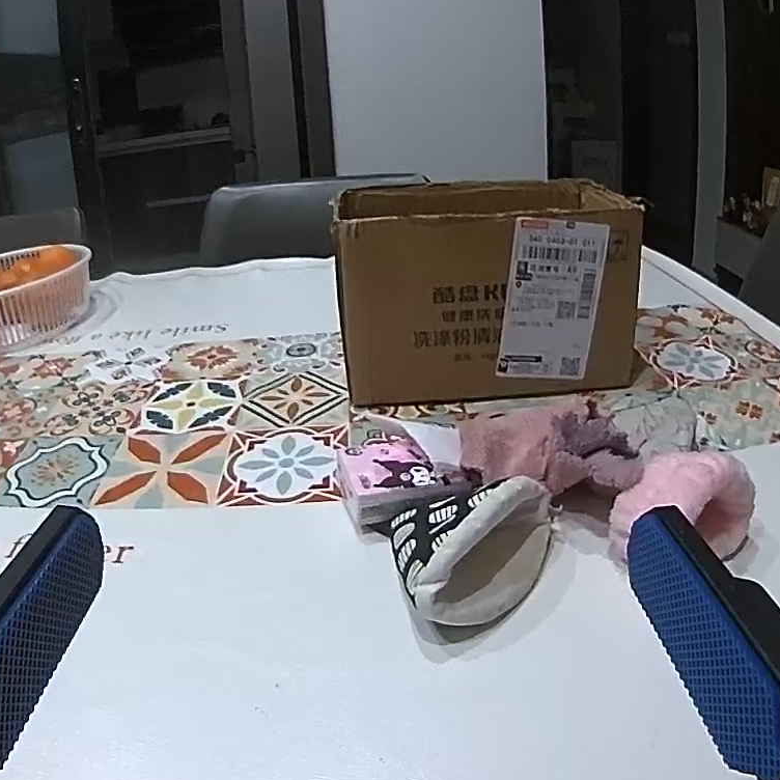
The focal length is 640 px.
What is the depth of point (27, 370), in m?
0.622
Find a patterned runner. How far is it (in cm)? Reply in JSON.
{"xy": [202, 422], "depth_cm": 49.9}
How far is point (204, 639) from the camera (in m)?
0.289
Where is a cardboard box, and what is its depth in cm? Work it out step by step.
Pixel: (438, 314)
Edges: (339, 297), (638, 284)
Size in the image = √((638 − 339)² + (297 − 284)²) = 299 px
Physical size ≈ 23.0 cm
Distance from the camera = focal length × physical size ÷ size in the image = 640 × 23.0 ÷ 299 = 49.2 cm
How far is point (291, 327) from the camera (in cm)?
68.6
